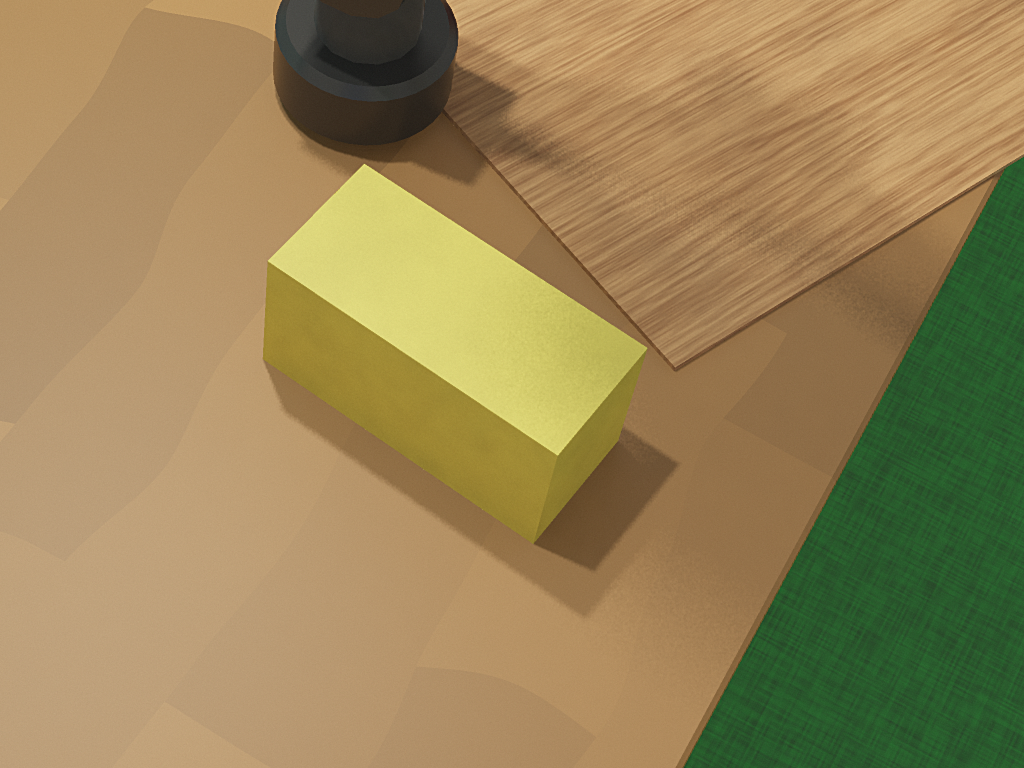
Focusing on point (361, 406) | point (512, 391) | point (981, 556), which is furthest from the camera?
point (981, 556)

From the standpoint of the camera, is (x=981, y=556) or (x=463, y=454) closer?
(x=463, y=454)

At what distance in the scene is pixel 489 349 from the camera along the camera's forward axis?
0.755 m

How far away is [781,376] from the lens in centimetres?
84.0

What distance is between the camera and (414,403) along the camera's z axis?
0.770 metres

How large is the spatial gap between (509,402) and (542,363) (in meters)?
0.020

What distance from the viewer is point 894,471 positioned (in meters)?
1.575

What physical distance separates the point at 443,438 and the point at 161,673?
0.126 meters

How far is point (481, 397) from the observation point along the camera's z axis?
2.441ft

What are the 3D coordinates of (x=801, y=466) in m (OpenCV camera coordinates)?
(0.107, 0.031, 0.820)

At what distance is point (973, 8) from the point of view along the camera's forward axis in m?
0.951

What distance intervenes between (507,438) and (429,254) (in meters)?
0.074

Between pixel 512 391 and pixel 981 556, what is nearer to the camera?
pixel 512 391

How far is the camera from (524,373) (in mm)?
751

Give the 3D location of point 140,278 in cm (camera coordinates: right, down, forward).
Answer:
(-13.9, -4.0, 82.8)

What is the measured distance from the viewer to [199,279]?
32.72 inches

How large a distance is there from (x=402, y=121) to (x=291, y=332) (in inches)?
4.55
